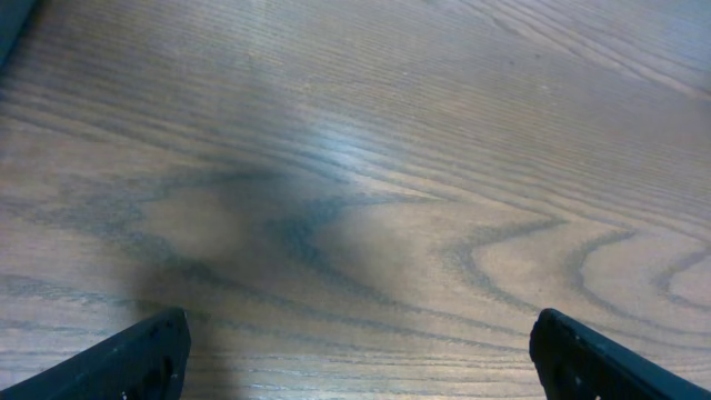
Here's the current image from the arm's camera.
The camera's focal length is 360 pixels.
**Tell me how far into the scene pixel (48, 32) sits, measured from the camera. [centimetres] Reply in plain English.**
About 19.1 cm.

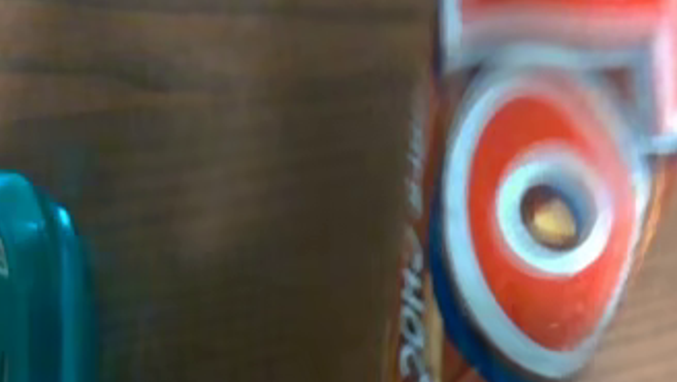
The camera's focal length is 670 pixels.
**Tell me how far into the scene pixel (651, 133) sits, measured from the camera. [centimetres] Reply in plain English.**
About 6.9 cm.

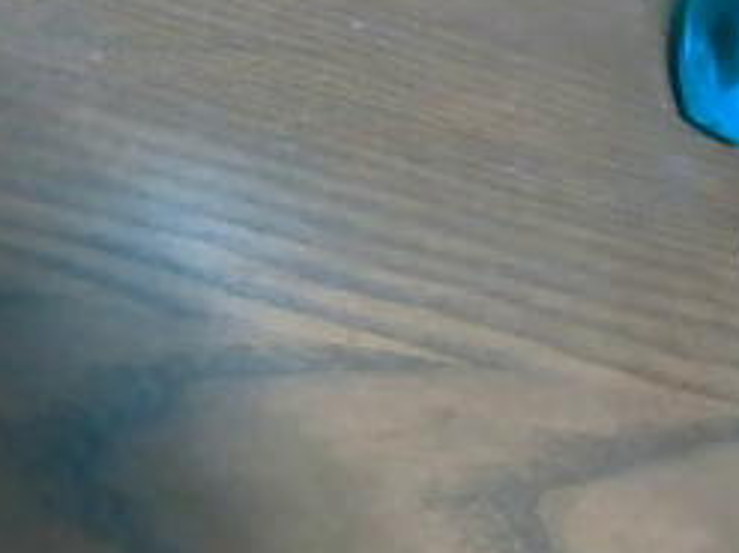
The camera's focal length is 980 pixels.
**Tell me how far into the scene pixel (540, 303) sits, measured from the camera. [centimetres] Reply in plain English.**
About 27.2 cm.

